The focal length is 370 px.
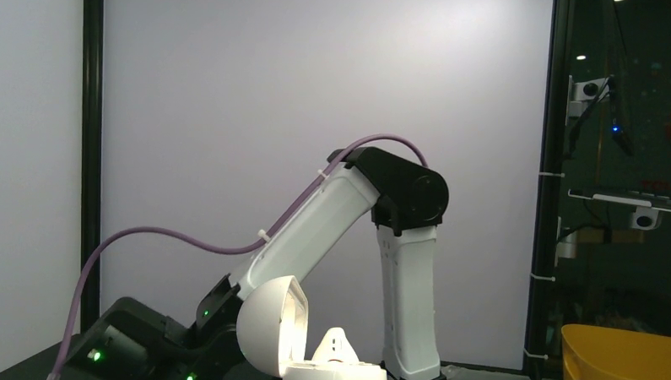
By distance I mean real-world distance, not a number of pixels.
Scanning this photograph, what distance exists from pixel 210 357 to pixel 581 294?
0.714 meters

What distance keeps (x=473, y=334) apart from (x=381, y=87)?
0.554m

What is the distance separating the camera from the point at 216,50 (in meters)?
0.817

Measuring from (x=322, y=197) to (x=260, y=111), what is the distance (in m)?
0.484

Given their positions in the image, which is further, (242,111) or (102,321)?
(242,111)

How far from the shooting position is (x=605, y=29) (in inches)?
24.95

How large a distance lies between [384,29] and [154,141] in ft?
1.885

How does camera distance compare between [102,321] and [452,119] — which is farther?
[452,119]

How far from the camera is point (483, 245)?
29.87 inches

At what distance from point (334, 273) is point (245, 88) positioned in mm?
454

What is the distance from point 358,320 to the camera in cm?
80.6

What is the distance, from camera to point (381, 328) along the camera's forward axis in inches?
31.52

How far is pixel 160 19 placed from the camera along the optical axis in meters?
0.831

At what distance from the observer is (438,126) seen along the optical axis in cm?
76.0

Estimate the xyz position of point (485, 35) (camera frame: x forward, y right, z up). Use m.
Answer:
(0.738, 0.301, 0.310)

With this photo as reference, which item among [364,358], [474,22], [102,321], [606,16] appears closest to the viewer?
[102,321]

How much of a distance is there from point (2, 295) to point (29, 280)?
0.179 feet

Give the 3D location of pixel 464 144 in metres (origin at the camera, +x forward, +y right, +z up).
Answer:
(0.754, 0.264, 0.092)

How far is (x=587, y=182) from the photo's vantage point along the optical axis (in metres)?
0.701

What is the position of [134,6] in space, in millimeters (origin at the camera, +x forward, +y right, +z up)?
(839, -463, 423)

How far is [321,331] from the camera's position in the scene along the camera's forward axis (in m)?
0.819

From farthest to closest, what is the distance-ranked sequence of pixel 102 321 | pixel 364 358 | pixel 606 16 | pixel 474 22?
pixel 364 358 → pixel 474 22 → pixel 606 16 → pixel 102 321
